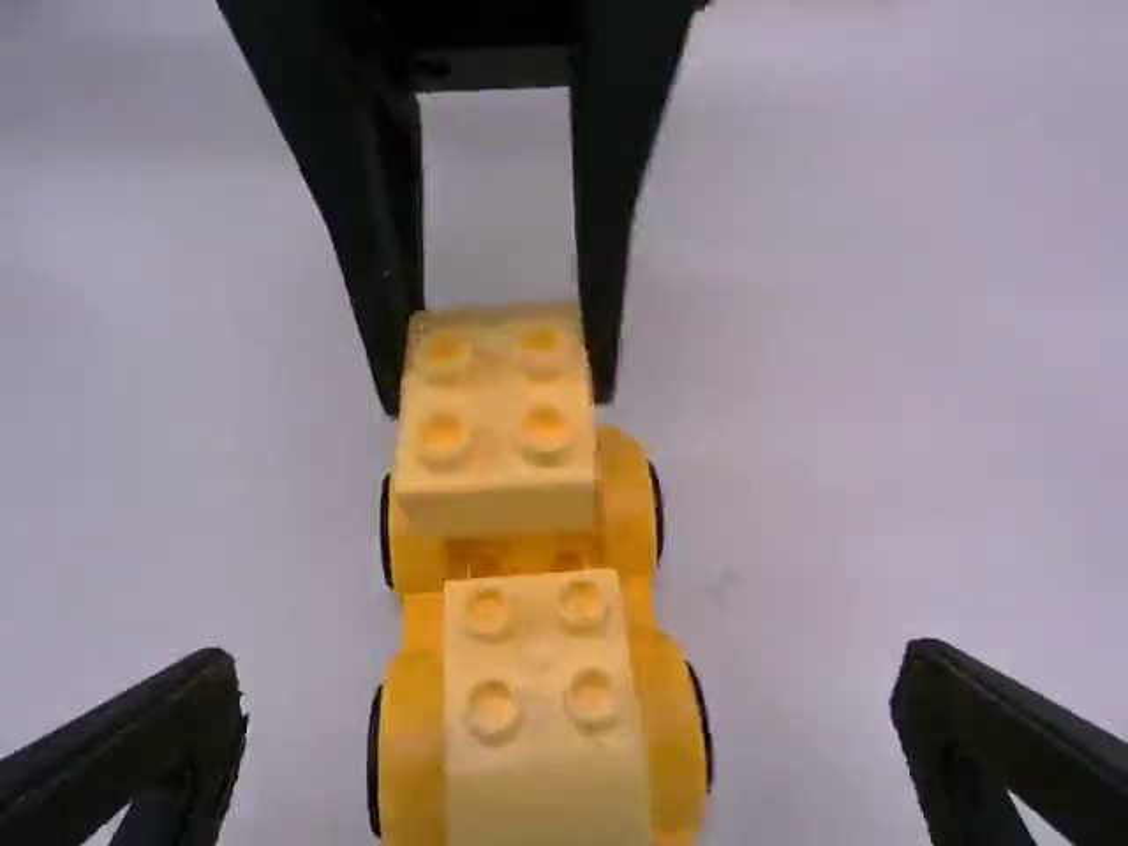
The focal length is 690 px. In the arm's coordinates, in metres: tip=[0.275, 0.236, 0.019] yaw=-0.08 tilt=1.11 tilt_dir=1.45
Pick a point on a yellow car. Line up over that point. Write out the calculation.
Yellow car: at (411, 739)
Going straight down, the gripper lands at: (562, 727)
Offset right in the picture ≈ -0.025 m
Offset up in the picture ≈ -0.001 m
Picture right, in the arm's axes = (cos(yaw), sin(yaw)) = (cos(-0.08), sin(-0.08)) = (0.997, -0.080)
Picture up, in the arm's axes = (-sin(yaw), cos(yaw)) = (0.080, 0.997)
Move = offset right × picture right + offset up × picture up = -0.025 × (0.997, -0.080) + (-0.001) × (0.080, 0.997) = (-0.025, 0.001) m
Goal = tip + move = (0.275, 0.236) + (-0.025, 0.001) = (0.250, 0.237) m
Distance to move = √((-0.025)² + 0.001²) = 0.025 m
Lined up already (within 0.02 m)? 0.025 ≥ 0.02, so no
